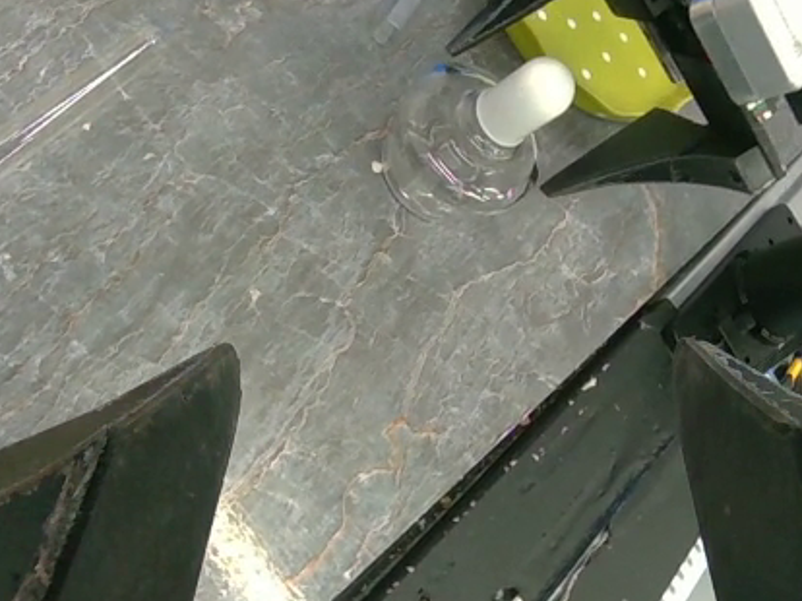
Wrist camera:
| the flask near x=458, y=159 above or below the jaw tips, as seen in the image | above |
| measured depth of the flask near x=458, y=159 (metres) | 0.352 |
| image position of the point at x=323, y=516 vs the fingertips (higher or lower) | lower |
